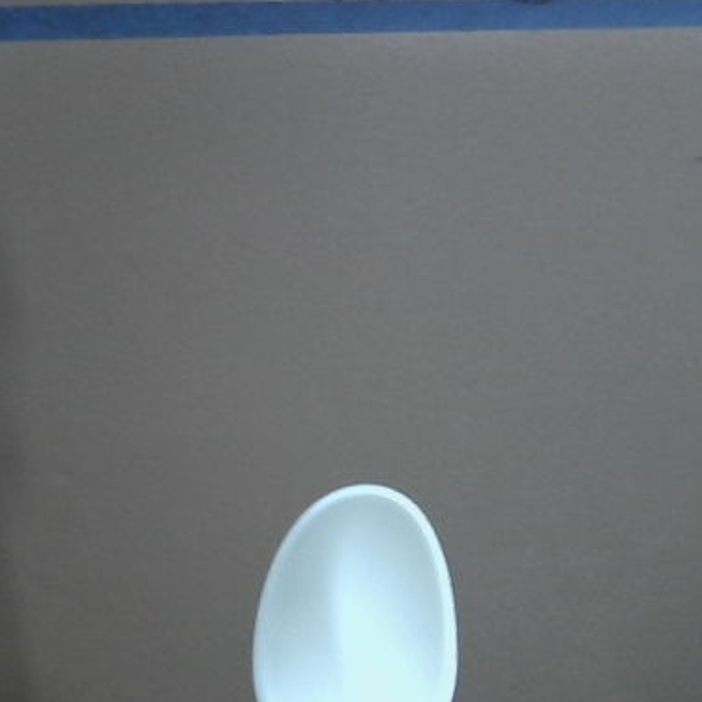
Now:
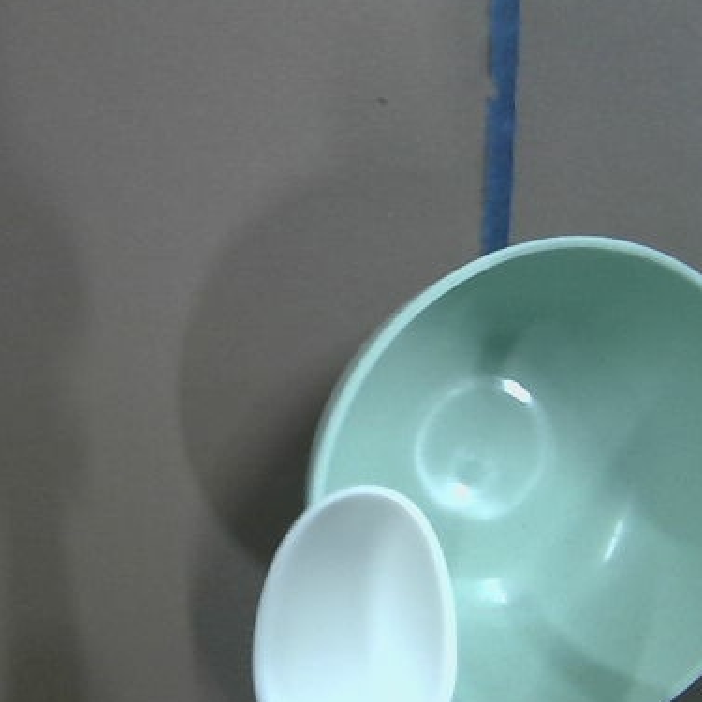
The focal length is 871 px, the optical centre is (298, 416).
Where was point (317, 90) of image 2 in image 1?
[648, 156]
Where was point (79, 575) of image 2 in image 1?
[471, 580]
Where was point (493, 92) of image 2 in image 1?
out of view
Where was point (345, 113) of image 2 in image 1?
[670, 172]
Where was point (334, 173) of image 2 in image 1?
[663, 223]
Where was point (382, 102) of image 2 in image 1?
[699, 160]
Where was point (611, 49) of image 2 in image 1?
out of view
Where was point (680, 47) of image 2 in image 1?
out of view
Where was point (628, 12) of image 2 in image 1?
out of view
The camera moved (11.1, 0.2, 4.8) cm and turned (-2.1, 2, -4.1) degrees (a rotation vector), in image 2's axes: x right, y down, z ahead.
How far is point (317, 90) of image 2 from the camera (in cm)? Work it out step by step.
In image 1: (648, 156)
Lens distortion: small
Corrected for the turn = (648, 156) rotated by (2.1, -2, 4.1) degrees = (636, 149)
Disparity in x = 636 - 317 = 319 px
Pixels from centre = 636 - 298 = 338 px
Depth = (focal length · move right - pixels from centre · move ahead) / disparity = (871 · 11.1 - 338 · 4.8) / 319 = (9668.1 - 1622.4) / 319 = 8045.7 / 319 = 25.2 cm
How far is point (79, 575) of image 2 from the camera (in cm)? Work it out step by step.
In image 1: (471, 580)
Lens distortion: small
Corrected for the turn = (471, 580) rotated by (2.1, -2, 4.1) degrees = (428, 557)
Disparity in x = 428 - 79 = 349 px
Pixels from centre = 428 - 298 = 130 px
Depth = (focal length · move right - pixels from centre · move ahead) / disparity = (871 · 11.1 - 130 · 4.8) / 349 = (9668.1 - 624) / 349 = 9044.1 / 349 = 25.9 cm
